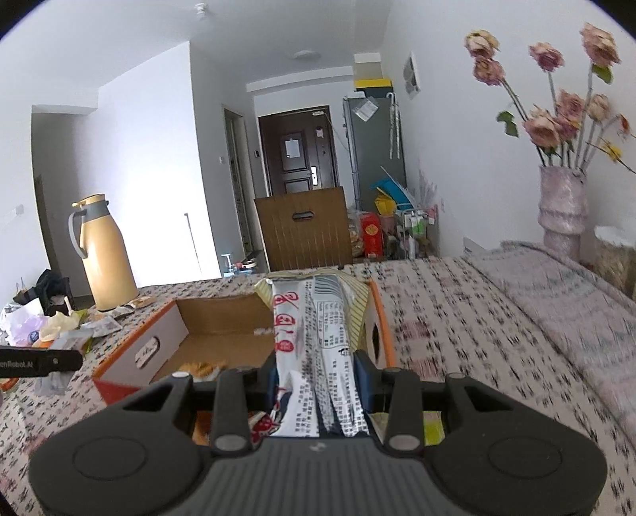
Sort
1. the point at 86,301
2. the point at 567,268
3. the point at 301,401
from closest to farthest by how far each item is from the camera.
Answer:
the point at 301,401
the point at 567,268
the point at 86,301

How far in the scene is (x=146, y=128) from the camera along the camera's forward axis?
7.804 ft

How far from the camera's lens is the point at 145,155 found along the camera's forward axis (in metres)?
2.49

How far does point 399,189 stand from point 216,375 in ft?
8.14

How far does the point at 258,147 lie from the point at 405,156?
8.547 feet

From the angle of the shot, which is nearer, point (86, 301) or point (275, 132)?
point (86, 301)

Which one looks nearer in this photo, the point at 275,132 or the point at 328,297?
the point at 328,297

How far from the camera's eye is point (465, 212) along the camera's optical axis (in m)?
1.43

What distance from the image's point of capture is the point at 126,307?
633 mm

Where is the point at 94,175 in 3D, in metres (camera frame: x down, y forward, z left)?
(-1.330, 2.574, 2.676)

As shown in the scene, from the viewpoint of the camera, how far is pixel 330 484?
0.04 meters

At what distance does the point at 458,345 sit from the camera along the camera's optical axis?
359mm

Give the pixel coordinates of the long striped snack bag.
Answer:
[314,337]

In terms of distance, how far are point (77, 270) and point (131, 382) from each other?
13.504 feet

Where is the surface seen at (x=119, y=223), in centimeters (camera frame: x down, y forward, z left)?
(-73.1, 278.5, 228.7)

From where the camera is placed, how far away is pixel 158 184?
260.5 centimetres

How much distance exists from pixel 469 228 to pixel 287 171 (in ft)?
12.46

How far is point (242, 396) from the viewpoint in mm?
76
